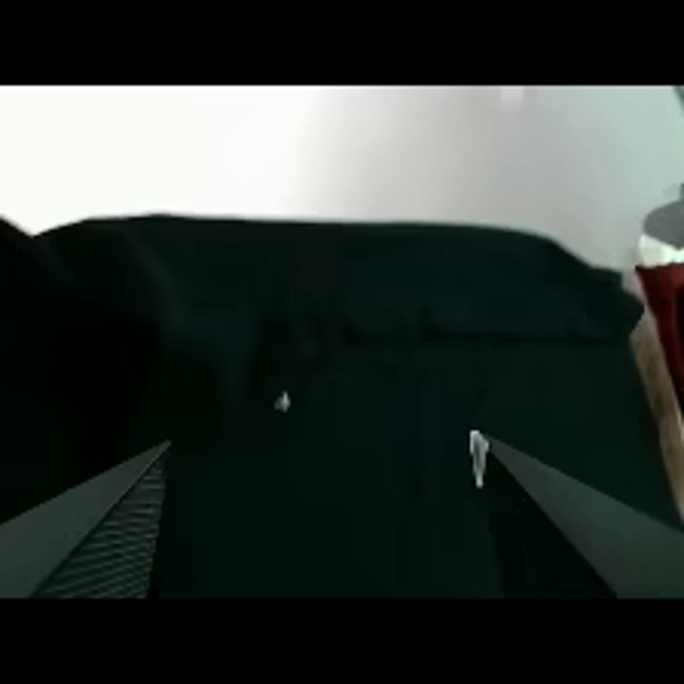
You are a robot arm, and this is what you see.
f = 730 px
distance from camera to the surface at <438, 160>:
60.2 cm.
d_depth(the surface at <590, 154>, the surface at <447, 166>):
17.4 cm.
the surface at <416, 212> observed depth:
57.1 cm.
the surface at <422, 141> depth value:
58.9 cm.
